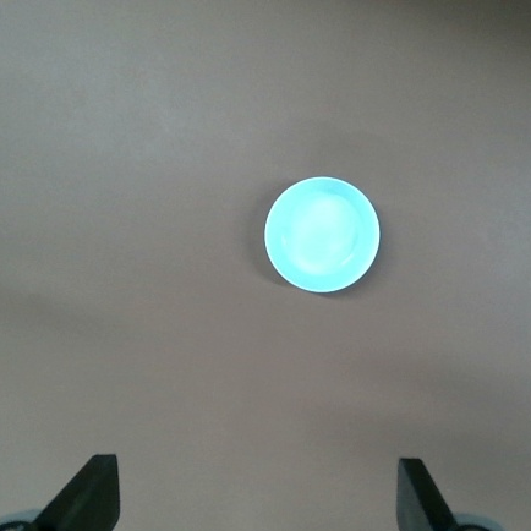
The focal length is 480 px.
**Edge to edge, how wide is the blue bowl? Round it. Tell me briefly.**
5 in or so.

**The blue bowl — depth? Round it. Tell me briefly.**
The blue bowl sits about 21 in away.

